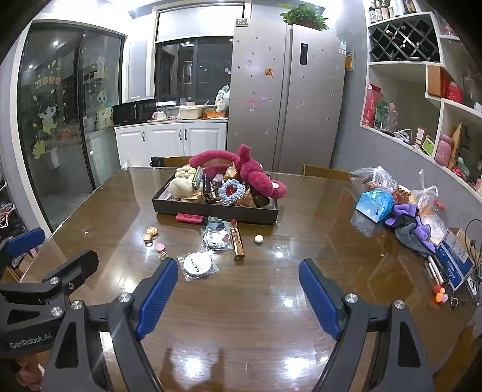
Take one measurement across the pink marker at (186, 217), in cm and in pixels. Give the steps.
True size ≈ 7.8 cm
Edge pixels: (175, 216), (207, 220)
Size in the image = √((207 − 175)² + (220 − 216)²) = 32 px
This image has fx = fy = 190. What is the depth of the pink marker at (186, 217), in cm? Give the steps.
Depth = focal length × true size ÷ size in the image = 190 × 7.8 ÷ 32 = 46.3 cm
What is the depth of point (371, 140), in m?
0.93
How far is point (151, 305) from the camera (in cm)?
7.1
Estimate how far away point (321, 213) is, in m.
0.51
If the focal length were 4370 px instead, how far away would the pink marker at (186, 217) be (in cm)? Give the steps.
Depth = focal length × true size ÷ size in the image = 4370 × 7.8 ÷ 32 = 1065.2 cm
